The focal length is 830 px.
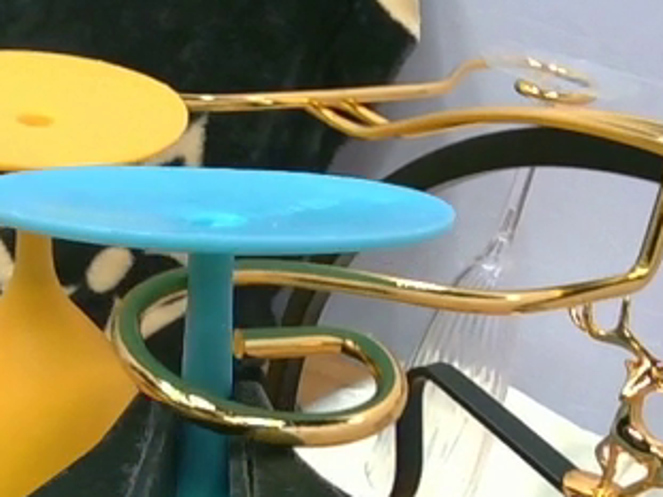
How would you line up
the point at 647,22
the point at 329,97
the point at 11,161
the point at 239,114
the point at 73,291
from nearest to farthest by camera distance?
the point at 11,161 < the point at 329,97 < the point at 73,291 < the point at 239,114 < the point at 647,22

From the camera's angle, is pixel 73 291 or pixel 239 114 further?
pixel 239 114

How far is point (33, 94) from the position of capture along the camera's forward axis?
0.675ft

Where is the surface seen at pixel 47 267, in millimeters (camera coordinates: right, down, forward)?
(-78, 5, 221)

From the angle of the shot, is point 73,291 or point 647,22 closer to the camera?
point 73,291

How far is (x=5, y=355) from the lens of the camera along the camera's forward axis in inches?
8.65

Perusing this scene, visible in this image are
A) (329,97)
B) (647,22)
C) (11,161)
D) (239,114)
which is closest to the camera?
(11,161)

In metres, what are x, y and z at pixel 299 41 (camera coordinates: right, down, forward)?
(-0.018, -0.112, 0.457)

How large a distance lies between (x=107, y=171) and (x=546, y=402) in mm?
499

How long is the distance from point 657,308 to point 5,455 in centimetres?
43.5

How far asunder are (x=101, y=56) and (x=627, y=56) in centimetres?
29.9

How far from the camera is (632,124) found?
18.9 centimetres

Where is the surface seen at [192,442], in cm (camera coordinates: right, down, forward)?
(-2.0, 2.7, 11.5)

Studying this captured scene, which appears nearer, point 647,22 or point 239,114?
point 239,114

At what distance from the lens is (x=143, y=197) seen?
0.413 ft

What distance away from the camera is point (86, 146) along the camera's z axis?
187 mm

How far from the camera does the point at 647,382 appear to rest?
19.5cm

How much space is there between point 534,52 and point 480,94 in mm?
41

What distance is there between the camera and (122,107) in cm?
20.8

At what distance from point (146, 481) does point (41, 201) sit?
47mm

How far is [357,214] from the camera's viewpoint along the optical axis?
5.11 inches

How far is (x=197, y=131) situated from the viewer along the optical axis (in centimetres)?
41.7

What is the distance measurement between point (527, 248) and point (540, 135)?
368mm
